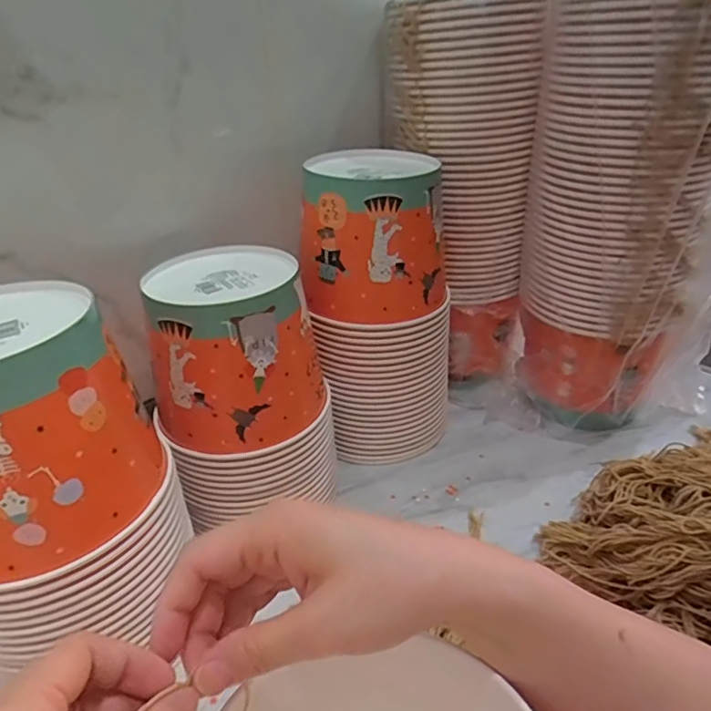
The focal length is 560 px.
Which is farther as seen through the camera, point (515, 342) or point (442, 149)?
point (515, 342)

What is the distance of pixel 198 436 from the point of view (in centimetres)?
46.7

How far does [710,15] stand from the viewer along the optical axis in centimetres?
41.9

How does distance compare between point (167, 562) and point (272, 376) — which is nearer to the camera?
point (167, 562)

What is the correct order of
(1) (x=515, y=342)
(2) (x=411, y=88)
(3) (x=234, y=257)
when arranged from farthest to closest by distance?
1. (1) (x=515, y=342)
2. (2) (x=411, y=88)
3. (3) (x=234, y=257)

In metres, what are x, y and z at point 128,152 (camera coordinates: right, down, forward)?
(-0.199, -0.177, 0.487)

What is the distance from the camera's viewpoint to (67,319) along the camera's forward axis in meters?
0.337

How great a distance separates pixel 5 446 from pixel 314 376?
25.2 cm

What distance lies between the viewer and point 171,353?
0.440 meters

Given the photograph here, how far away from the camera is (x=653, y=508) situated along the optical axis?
455mm

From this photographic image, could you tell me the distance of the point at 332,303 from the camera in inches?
20.92

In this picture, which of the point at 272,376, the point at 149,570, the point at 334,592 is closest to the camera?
the point at 334,592

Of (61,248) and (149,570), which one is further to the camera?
(61,248)

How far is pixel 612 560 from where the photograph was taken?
44.4 centimetres

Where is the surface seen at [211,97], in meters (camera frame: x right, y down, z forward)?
(-0.135, -0.241, 0.521)

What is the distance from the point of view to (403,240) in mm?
502

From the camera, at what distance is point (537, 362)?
63.0cm

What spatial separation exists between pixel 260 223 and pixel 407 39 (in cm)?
23.7

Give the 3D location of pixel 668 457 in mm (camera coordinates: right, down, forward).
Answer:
(272, 88, 485)

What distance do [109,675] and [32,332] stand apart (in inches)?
8.10

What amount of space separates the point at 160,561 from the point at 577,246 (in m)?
0.459

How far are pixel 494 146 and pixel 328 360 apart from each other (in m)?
0.279

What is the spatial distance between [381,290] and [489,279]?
170 mm
